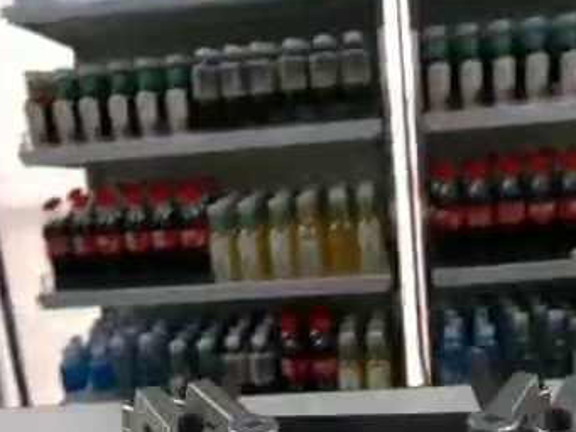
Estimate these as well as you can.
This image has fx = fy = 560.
Distance from camera to the spot at pixel (x=73, y=287): does it exceed 0.69 meters? Write 1 for yes and 0 for no.
Answer:
1
Distance from camera to the spot at pixel (x=46, y=431): does it exceed 0.2 meters? Write 1 for yes and 0 for no.
Answer:
1
Distance from camera to the spot at pixel (x=188, y=260): does it exceed 0.9 meters? Write 1 for yes and 0 for no.
Answer:
1
Distance from camera to the spot at pixel (x=58, y=361): does it exceed 1 meter? Write 1 for yes and 0 for no.
Answer:
1
